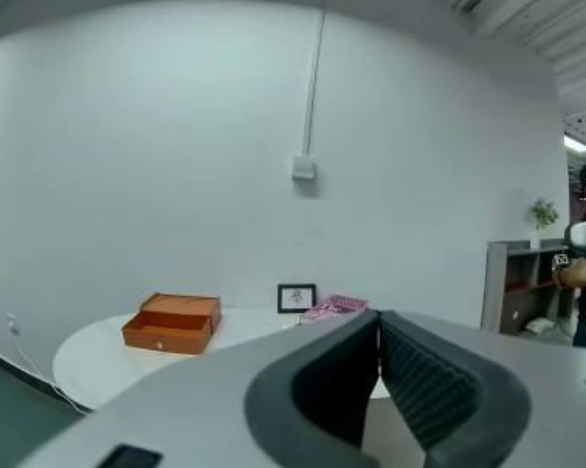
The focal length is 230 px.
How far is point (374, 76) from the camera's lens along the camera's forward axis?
915mm

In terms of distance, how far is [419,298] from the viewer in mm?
1013

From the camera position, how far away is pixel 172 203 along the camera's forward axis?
981 millimetres

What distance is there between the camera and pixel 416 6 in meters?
0.862

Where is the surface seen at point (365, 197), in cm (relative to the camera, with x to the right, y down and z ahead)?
(30.7, -15.6, 97.0)

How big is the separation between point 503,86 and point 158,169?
1984 mm

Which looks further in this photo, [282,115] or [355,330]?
[282,115]

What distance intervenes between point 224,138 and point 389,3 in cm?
118.9

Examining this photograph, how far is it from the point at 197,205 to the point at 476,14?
1.993 m

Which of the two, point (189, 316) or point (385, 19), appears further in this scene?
point (385, 19)

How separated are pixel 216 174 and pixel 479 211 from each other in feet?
4.267

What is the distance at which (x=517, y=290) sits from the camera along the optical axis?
2.922ft

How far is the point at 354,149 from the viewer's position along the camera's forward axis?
95.1 centimetres

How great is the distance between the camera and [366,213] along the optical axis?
0.977m

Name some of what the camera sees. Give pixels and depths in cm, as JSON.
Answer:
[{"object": "orange box", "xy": [175, 323], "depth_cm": 78.4}]

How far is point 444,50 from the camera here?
88.7 centimetres

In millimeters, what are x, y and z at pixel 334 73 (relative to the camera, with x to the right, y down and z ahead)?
(150, -734, 918)
